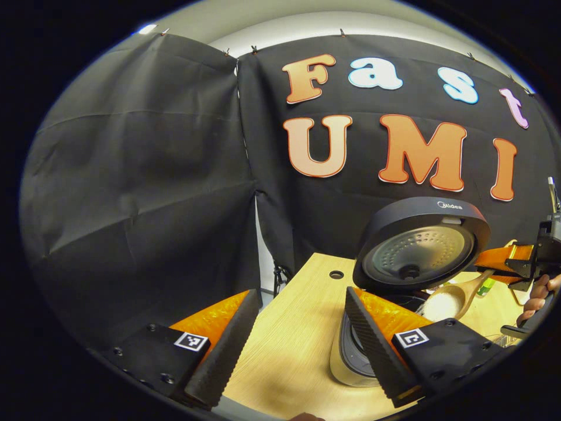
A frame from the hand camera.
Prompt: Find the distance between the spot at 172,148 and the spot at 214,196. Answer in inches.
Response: 12.0

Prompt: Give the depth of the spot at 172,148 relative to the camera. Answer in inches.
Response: 22.2

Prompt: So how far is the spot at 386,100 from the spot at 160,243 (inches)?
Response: 41.1

